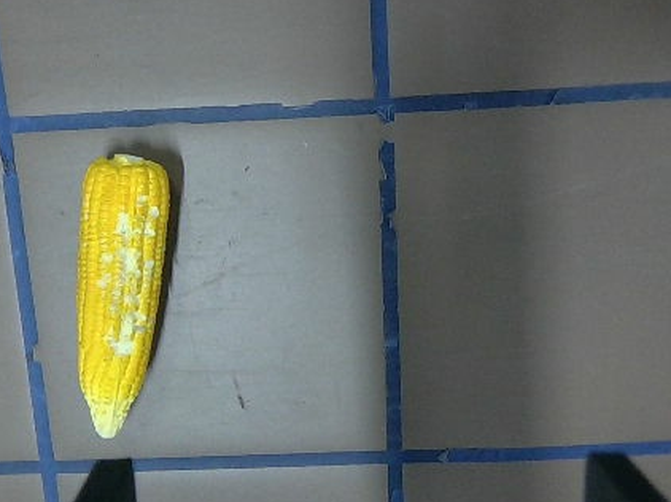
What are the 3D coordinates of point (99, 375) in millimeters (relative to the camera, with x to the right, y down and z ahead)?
(-145, 77, 451)

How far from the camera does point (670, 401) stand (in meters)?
0.504

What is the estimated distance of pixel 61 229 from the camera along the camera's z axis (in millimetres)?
467

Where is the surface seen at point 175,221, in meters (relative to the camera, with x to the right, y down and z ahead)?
(-0.102, -0.019, 0.467)

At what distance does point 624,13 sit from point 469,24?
3.56 inches

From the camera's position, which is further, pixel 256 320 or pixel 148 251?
pixel 256 320

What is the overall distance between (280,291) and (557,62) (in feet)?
0.728

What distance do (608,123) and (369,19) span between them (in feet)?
0.519

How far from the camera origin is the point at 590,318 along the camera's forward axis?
1.598 ft

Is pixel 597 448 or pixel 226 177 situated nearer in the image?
pixel 226 177

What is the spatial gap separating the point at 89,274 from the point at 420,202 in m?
0.207

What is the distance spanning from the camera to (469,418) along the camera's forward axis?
0.506m

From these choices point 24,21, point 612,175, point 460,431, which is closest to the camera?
point 24,21

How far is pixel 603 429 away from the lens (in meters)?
0.509

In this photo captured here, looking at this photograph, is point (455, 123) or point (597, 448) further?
point (597, 448)

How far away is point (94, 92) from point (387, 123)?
0.181 metres

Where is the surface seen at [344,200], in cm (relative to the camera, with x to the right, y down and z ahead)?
(0.5, -3.2, 46.3)

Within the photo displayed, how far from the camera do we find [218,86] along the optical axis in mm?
442

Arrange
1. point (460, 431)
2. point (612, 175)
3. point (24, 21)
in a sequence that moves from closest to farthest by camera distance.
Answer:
point (24, 21), point (612, 175), point (460, 431)

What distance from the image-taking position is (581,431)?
509 millimetres

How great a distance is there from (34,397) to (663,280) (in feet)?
1.386

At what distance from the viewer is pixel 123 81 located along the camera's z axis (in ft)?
1.446

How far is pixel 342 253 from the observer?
1.552ft
